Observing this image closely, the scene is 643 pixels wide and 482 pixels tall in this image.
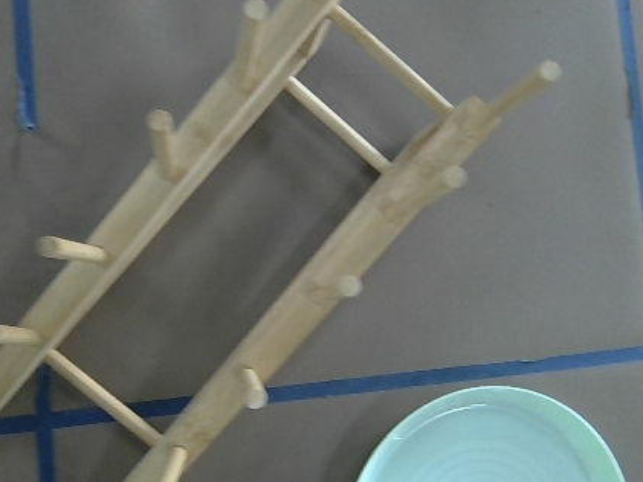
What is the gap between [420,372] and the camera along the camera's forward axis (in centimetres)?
44.6

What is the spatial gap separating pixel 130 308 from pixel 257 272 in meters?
0.079

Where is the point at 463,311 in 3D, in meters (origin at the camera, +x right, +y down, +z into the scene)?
(0.091, 0.046, 0.457)

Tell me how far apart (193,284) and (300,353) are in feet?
0.254

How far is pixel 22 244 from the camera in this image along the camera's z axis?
0.411 metres

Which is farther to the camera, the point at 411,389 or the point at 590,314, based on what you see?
the point at 590,314

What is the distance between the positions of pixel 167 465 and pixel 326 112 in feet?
0.768

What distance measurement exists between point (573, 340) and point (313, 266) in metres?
0.182

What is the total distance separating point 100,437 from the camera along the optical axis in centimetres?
40.4

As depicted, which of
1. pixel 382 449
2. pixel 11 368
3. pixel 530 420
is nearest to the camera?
pixel 11 368

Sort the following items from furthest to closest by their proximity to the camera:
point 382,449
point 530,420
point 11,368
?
point 530,420
point 382,449
point 11,368

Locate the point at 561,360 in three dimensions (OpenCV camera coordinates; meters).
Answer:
(0.157, 0.079, 0.465)

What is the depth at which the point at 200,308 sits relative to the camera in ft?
1.391

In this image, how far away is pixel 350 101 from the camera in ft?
1.502

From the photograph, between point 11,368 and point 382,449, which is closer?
point 11,368

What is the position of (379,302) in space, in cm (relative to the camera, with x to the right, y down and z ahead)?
(3.6, 3.9, 44.7)

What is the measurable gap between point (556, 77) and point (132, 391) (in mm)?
343

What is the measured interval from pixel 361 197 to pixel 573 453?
8.42 inches

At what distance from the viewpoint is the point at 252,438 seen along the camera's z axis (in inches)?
16.55

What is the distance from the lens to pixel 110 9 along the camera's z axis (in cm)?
44.1

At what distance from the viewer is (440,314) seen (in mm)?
454

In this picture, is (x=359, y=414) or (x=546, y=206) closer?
(x=359, y=414)

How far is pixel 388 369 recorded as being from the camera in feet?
1.452
